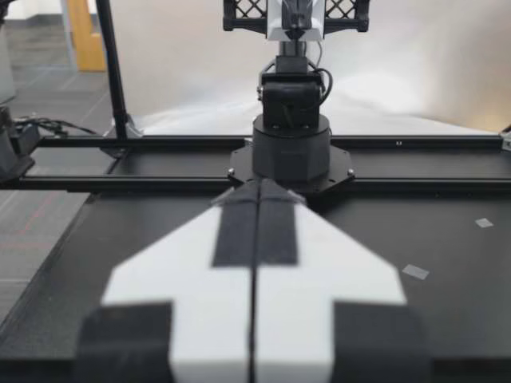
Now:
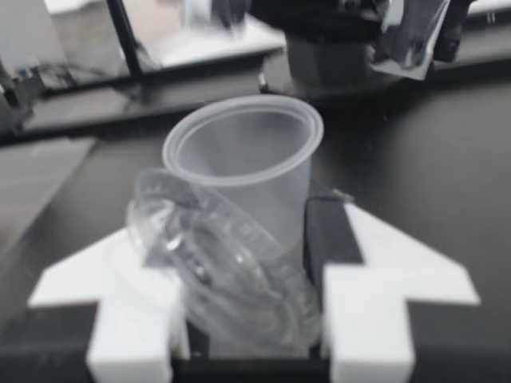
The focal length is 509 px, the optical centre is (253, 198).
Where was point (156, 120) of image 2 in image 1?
[142, 185]
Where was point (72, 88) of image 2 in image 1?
[63, 141]
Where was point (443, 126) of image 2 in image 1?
[356, 226]
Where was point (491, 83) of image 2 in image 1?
[392, 196]
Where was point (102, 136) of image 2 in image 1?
[96, 192]
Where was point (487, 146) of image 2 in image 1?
[382, 246]
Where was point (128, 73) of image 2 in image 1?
[115, 137]
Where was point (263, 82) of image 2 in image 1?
[230, 169]
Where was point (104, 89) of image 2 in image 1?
[92, 147]
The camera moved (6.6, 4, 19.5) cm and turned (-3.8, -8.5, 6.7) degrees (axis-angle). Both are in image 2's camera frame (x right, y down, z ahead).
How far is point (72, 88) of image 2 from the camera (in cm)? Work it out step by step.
Match in image 1: (63, 141)
Lens distortion: small
With the camera's turn undone = (63, 141) rotated by (3.8, 8.5, -6.7) degrees = (137, 127)
Parallax in x = 137 - 72 = 65 px
Pixels from centre = 137 - 253 = -116 px
Depth = (focal length * move right - pixels from centre * move ahead) / parallax = (509 * 6.6 - (-116) * 19.5) / 65 = (3359.4 - (-2262)) / 65 = 5621.4 / 65 = 86.5 cm
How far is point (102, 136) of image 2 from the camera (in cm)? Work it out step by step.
Match in image 1: (96, 192)
Lens distortion: small
With the camera's turn undone = (96, 192) rotated by (3.8, 8.5, -6.7) degrees = (174, 172)
Parallax in x = 174 - 102 = 72 px
Pixels from centre = 174 - 253 = -79 px
Depth = (focal length * move right - pixels from centre * move ahead) / parallax = (509 * 6.6 - (-79) * 19.5) / 72 = (3359.4 - (-1540.5)) / 72 = 4899.9 / 72 = 68.1 cm
